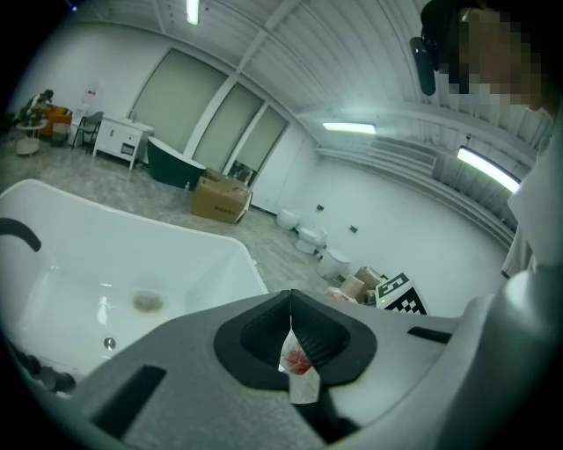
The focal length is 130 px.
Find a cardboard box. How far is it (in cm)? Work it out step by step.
Position in the image: (222, 199)
Endpoints: (195, 190), (249, 204)
Size in the image = √((249 − 195)² + (204 − 190)²) = 56 px
Real size ≈ 84.8 cm
Depth = focal length × real size / size in the image = 130 × 84.8 / 56 = 196.9 cm
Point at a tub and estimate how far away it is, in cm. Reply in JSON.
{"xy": [171, 168], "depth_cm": 185.4}
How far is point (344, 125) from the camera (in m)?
2.000
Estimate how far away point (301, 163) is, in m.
3.839
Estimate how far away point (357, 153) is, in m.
2.703
